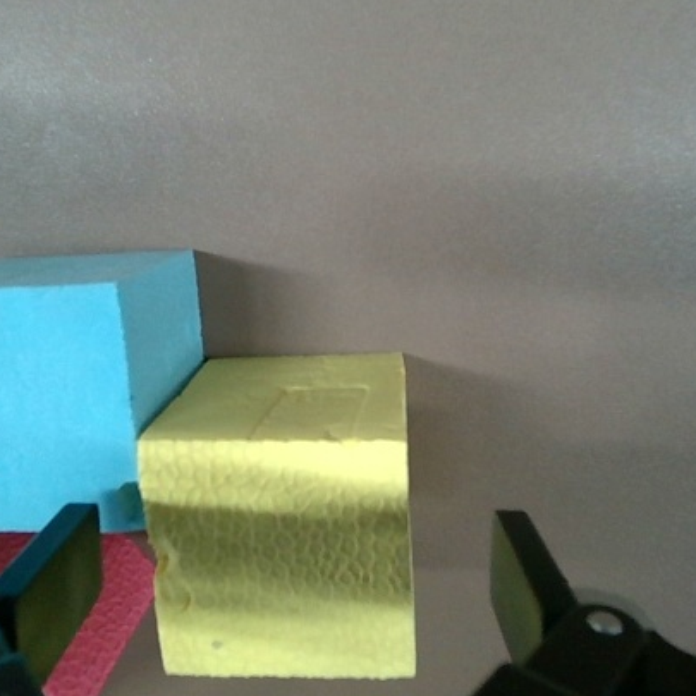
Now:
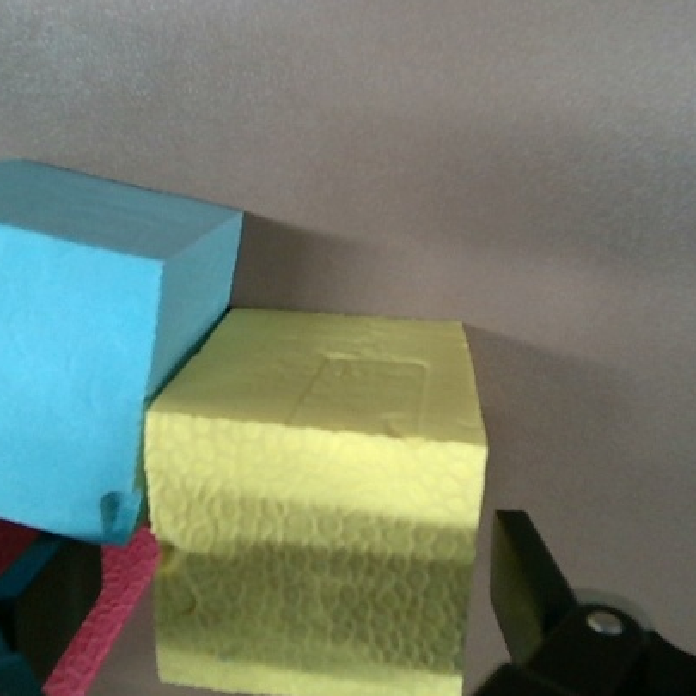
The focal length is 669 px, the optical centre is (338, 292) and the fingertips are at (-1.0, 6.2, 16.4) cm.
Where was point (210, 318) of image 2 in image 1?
[188, 364]
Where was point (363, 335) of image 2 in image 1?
[317, 370]
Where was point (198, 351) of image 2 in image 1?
[179, 394]
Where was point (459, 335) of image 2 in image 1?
[398, 363]
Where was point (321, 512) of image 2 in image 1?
[283, 509]
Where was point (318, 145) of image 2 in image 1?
[275, 218]
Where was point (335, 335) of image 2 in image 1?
[294, 372]
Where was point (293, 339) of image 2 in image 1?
[257, 378]
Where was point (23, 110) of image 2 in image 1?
[29, 198]
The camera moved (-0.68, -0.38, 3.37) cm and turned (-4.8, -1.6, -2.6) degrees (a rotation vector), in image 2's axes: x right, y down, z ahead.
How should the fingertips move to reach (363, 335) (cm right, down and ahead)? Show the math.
Same point in image 1: (317, 370)
Lens distortion: small
Without the rotation = (317, 370) rotated by (4.8, 1.6, 2.6) degrees = (334, 313)
Disparity in x = 334 − 363 = -29 px
Pixels from centre = 334 − 338 = -4 px
Depth = (focal length × move right − pixels from centre × move ahead) ÷ disparity = (669 × (-0.68) − (-4) × 3.37) ÷ (-29) = (-454.92 − (-13.48)) ÷ (-29) = -441.44 ÷ (-29) = 15.2 cm
Right of the camera = (x − centre x) × depth ÷ focal length = (363 − 338) × 15.2 ÷ 669 = 0.6 cm
Down from the camera = (y − centre y) × depth ÷ focal length = (335 − 292) × 15.2 ÷ 669 = 1.0 cm
From the fingertips = (right, down, depth) − fingertips = (0.6, 1.0, 15.2) − (-1.0, 6.2, 16.4) = (1.6, -5.2, -1.2) cm
Between the fingers? no
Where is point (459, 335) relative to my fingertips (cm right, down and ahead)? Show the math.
Same point in image 1: (398, 363)
Lens distortion: small
Without the rotation = (398, 363) rotated by (4.8, 1.6, 2.6) degrees = (414, 310)
Disparity in x = 414 − 459 = -45 px
Pixels from centre = 414 − 338 = 76 px
Depth = (focal length × move right − pixels from centre × move ahead) ÷ disparity = (669 × (-0.68) − 76 × 3.37) ÷ (-45) = (-454.92 − 256.12) ÷ (-45) = -711.04 ÷ (-45) = 15.8 cm
Right of the camera = (x − centre x) × depth ÷ focal length = (459 − 338) × 15.8 ÷ 669 = 2.9 cm
Down from the camera = (y − centre y) × depth ÷ focal length = (335 − 292) × 15.8 ÷ 669 = 1.0 cm
From the fingertips = (right, down, depth) − fingertips = (2.9, 1.0, 15.8) − (-1.0, 6.2, 16.4) = (3.9, -5.2, -0.6) cm
Between the fingers? no
